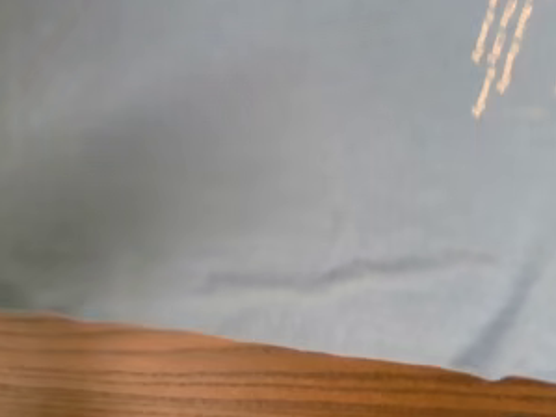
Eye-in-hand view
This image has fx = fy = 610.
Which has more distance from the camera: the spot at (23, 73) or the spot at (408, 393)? The spot at (408, 393).
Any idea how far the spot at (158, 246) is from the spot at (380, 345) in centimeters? ~13.0 cm.
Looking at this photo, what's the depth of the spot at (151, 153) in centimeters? ~26.8 cm.
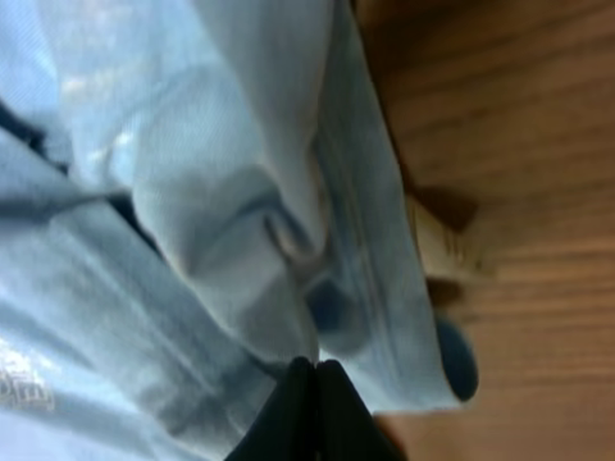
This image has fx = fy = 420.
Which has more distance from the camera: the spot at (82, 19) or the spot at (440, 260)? The spot at (440, 260).
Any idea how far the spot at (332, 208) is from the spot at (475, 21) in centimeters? ~6.0 cm.
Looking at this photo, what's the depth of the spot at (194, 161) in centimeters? ~11.3 cm.
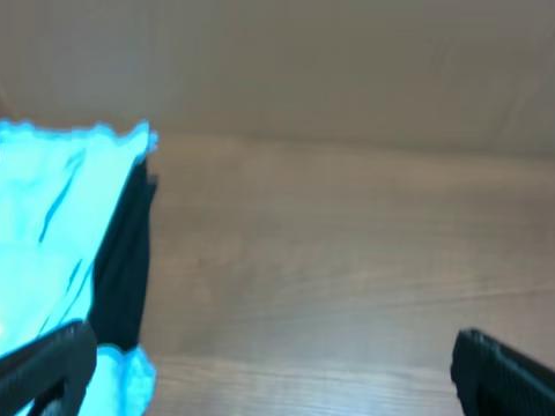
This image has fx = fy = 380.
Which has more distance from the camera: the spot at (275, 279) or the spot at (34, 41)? The spot at (34, 41).
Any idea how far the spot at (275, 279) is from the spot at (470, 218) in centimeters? ~29.7 cm.
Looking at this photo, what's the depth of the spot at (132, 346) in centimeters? ~37.6 cm.
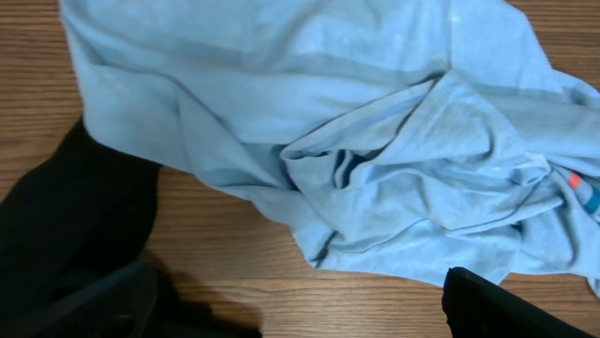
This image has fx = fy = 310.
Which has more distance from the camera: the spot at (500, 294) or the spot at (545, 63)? The spot at (545, 63).
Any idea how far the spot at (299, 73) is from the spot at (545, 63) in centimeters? ~20.9 cm.
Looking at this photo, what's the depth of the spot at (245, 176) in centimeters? ~24.8 cm.
